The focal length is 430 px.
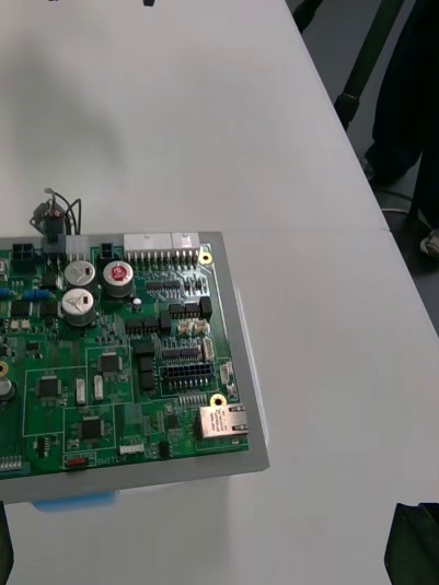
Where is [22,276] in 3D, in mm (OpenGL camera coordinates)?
(-121, 10, -259)

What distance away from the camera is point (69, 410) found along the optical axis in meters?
0.224

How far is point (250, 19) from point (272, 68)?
0.496ft

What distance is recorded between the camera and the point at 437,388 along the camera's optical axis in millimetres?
430

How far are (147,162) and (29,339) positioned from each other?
358 mm

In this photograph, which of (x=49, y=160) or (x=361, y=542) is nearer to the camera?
(x=361, y=542)

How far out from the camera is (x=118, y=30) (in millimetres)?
696

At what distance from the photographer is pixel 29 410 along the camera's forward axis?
220 mm

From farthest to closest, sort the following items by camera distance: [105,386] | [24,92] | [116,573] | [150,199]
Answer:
[24,92]
[150,199]
[116,573]
[105,386]

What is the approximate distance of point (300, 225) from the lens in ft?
1.724

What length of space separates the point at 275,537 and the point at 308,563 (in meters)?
0.030

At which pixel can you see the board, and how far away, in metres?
(101, 361), 0.240 metres

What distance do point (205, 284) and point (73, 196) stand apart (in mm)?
286

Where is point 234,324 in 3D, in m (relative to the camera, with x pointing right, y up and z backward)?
(0.009, -0.020, -0.266)

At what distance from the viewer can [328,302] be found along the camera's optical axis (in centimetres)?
46.8

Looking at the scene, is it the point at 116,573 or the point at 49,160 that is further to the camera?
the point at 49,160

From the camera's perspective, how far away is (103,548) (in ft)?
1.026

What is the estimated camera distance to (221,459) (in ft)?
0.737
